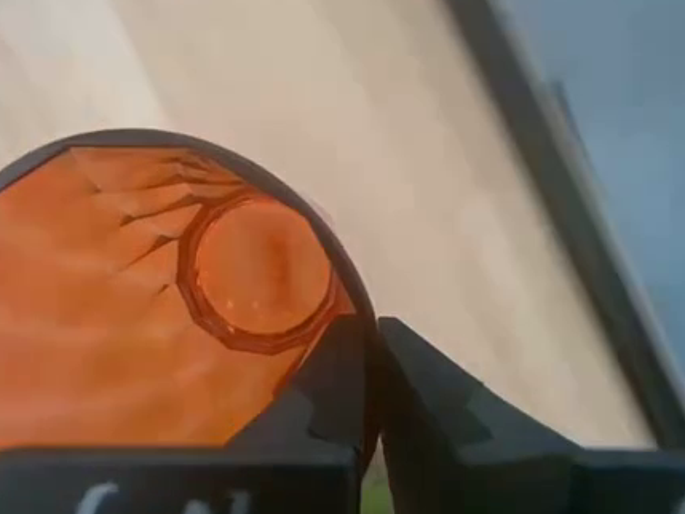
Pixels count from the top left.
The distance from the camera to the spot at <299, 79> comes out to 10 inches.
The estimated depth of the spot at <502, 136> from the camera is 12 inches.
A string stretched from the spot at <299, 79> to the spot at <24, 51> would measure 5 inches.
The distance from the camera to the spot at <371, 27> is 11 inches.
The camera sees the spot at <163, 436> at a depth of 5 inches.
